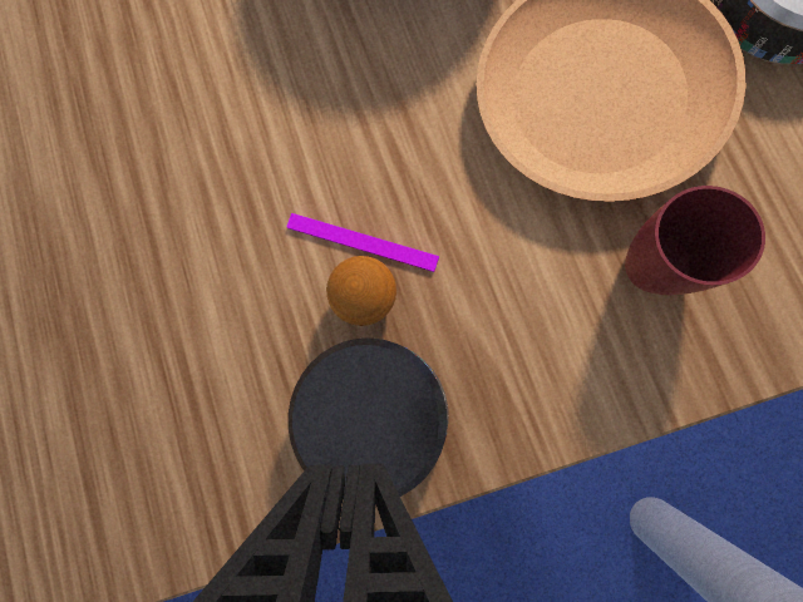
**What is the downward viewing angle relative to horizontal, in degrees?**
79 deg

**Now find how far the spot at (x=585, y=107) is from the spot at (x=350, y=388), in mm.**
217 mm

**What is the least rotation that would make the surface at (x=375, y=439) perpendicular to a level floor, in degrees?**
90 deg

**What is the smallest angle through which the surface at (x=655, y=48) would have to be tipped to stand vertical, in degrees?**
90 deg

